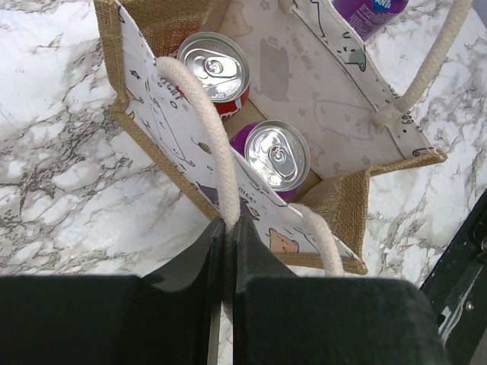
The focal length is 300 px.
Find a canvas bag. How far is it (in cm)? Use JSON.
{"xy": [335, 192], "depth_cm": 22.1}
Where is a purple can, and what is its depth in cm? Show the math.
Pixel: (272, 146)
Opposite edges: (251, 124), (303, 180)
Size in pixels = sqrt((303 - 251)^2 + (180 - 124)^2) = 76 px
Physical size ≈ 5.7 cm
Depth = focal length * physical size / size in pixels = 300 * 5.7 / 76 = 22.5 cm
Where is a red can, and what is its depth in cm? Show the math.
Pixel: (214, 57)
Opposite edges: (195, 34), (244, 102)
Size in pixels = sqrt((244 - 195)^2 + (102 - 34)^2) = 84 px
Physical size ≈ 5.8 cm
Depth = focal length * physical size / size in pixels = 300 * 5.8 / 84 = 20.7 cm
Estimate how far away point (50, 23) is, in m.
0.284
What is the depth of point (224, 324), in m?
0.052
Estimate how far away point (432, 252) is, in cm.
41.8
